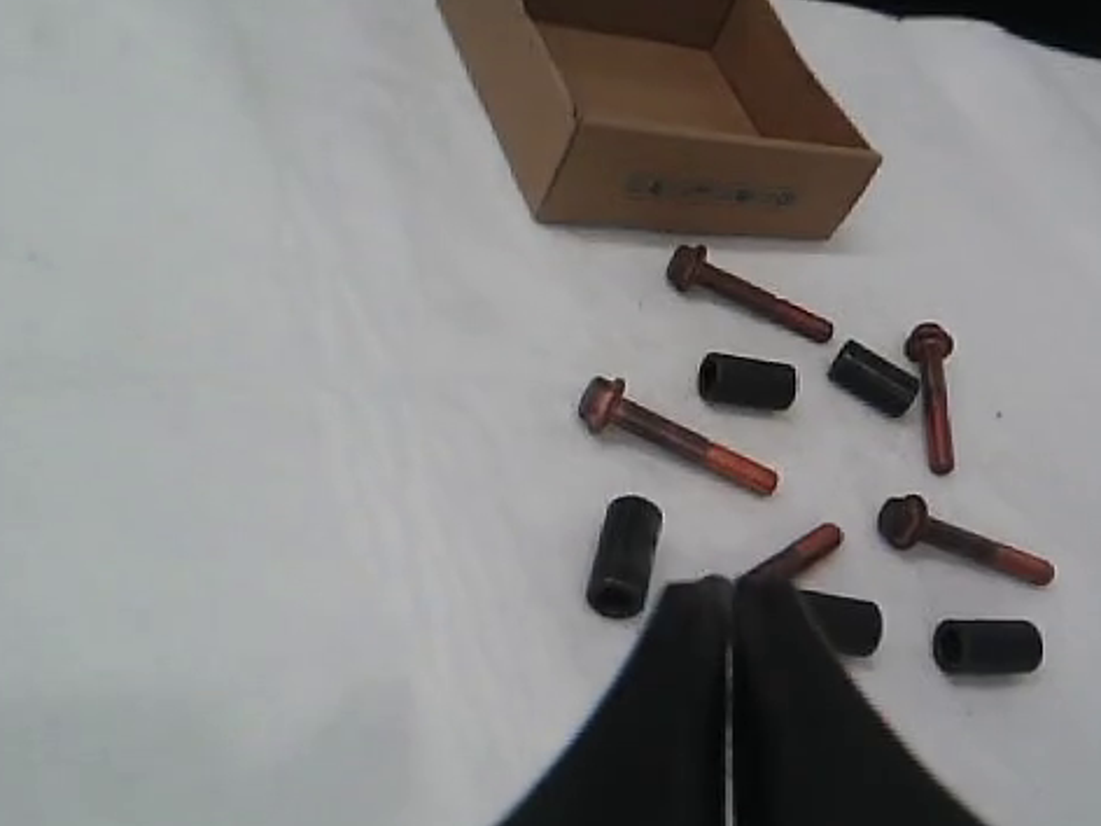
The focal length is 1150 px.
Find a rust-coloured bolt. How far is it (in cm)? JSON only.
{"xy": [602, 404], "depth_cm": 37.4}
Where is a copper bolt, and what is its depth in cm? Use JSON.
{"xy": [803, 551], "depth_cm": 37.3}
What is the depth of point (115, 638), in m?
0.271
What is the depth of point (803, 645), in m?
0.100
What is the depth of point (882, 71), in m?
0.683
